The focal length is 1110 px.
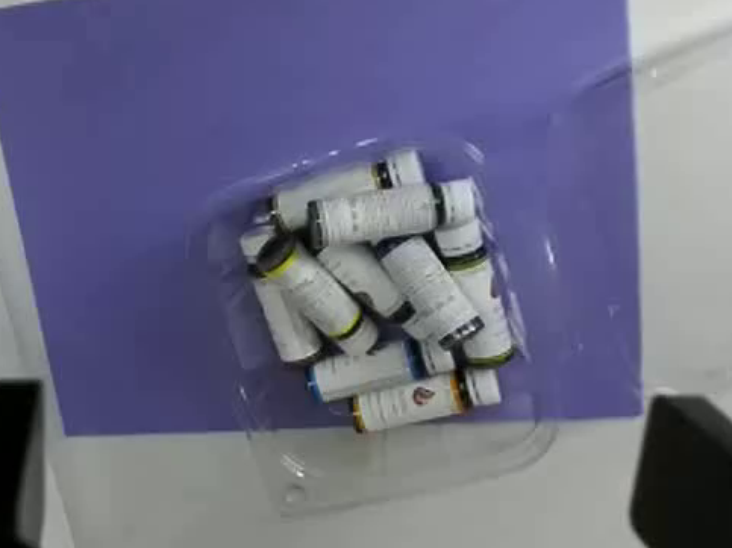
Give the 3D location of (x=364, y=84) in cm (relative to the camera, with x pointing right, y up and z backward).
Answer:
(-0.2, 9.7, -58.1)

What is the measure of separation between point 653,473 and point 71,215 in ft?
1.626

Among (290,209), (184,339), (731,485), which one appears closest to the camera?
(731,485)

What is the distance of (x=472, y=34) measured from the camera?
570 millimetres

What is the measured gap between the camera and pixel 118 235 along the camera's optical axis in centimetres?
61.7

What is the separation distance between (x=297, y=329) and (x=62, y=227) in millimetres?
146

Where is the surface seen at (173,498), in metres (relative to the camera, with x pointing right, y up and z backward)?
(-0.118, -0.140, -0.677)

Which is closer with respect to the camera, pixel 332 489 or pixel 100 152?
pixel 100 152

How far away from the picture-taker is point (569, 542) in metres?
0.669

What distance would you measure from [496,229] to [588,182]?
50 millimetres

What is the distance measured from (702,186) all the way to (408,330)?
157 millimetres

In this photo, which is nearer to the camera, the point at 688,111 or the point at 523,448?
the point at 688,111

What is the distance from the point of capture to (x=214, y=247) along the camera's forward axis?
2.021 feet

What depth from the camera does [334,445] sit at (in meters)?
0.652

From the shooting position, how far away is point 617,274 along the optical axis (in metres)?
0.607

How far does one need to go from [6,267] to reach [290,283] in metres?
0.177

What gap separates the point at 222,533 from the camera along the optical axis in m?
0.683

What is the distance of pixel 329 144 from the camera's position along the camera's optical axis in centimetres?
59.2

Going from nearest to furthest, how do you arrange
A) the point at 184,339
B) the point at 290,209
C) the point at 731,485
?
the point at 731,485 < the point at 290,209 < the point at 184,339

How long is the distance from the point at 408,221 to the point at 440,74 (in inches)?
3.01

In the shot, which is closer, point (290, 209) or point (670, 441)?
point (670, 441)

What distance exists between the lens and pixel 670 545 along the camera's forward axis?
6.40 inches

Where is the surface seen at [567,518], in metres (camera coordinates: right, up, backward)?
(0.111, -0.139, -0.663)
